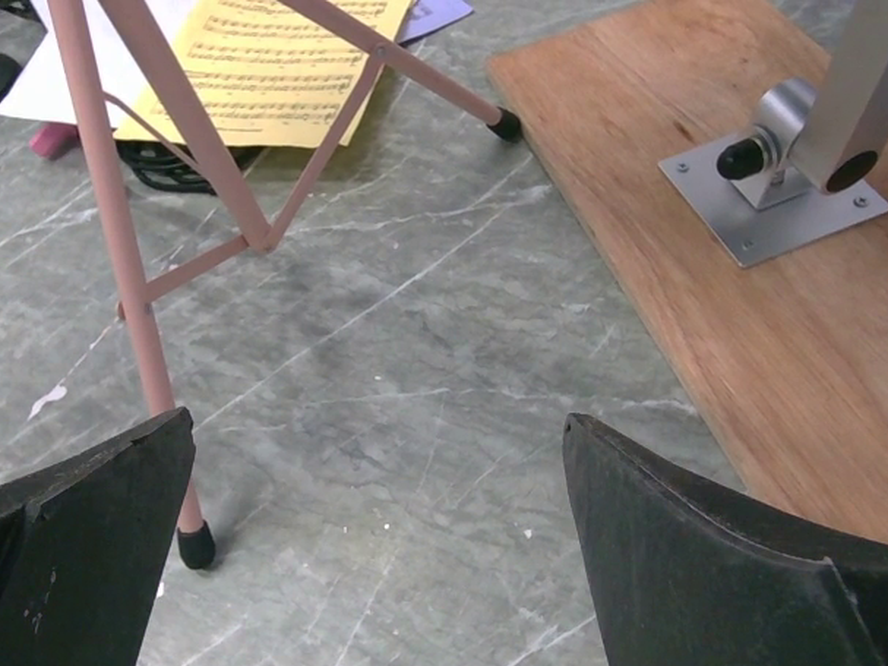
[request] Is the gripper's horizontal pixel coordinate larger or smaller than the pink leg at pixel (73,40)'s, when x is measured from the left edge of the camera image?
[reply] larger
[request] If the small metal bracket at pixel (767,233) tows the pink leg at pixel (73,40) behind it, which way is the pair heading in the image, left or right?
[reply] right
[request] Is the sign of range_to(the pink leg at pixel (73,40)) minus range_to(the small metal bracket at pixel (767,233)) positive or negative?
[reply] negative
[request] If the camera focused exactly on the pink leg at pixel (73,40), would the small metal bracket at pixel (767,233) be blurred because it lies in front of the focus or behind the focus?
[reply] behind the focus
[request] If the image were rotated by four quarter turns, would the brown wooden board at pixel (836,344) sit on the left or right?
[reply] right
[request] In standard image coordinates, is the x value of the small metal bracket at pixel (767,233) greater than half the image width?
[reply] yes
